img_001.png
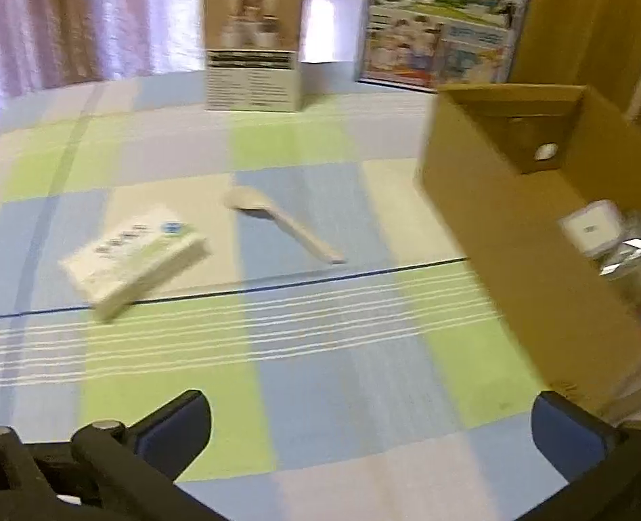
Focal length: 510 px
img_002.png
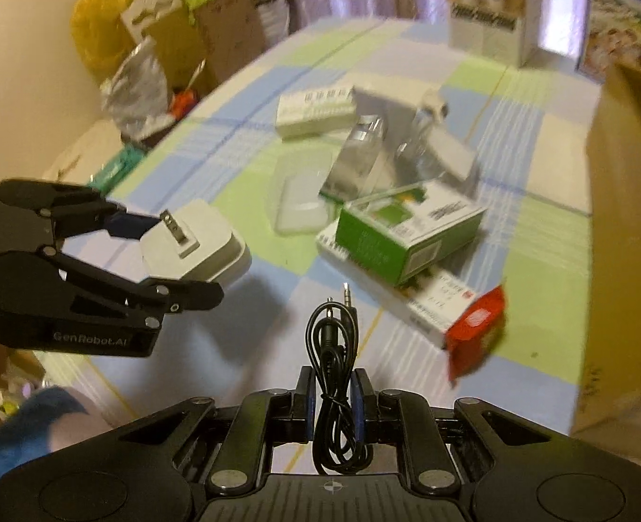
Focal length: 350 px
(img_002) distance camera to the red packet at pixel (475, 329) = 8 inches
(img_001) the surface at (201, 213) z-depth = 20 inches
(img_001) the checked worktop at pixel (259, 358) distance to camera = 16 inches
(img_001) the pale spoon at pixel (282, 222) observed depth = 20 inches
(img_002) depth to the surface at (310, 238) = 12 inches
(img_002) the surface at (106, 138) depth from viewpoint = 47 inches
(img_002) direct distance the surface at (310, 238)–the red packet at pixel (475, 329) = 6 inches
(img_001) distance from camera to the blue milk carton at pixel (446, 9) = 25 inches
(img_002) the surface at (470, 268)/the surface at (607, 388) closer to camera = the surface at (607, 388)
